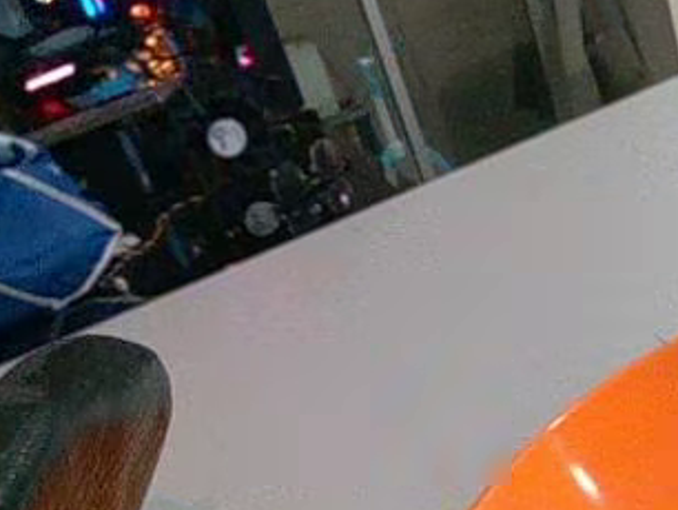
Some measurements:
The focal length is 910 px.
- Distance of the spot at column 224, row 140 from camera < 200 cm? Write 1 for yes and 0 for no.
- 1
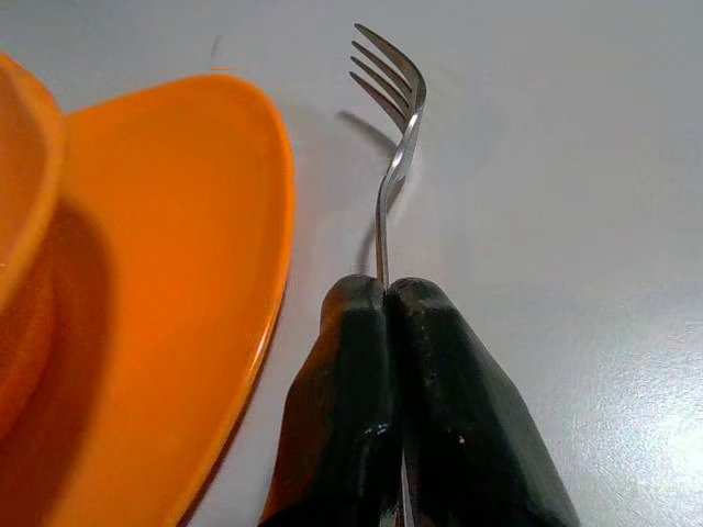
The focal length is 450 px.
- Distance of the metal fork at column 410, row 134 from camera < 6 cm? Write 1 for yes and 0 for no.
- 0
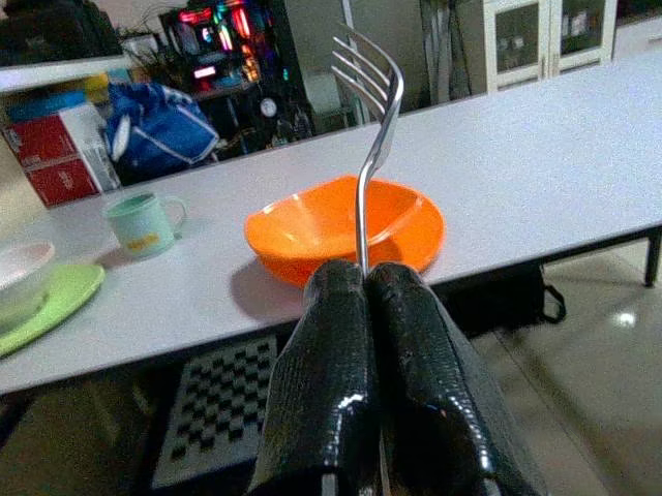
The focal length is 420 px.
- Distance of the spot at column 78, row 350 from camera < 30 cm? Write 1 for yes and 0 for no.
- 0
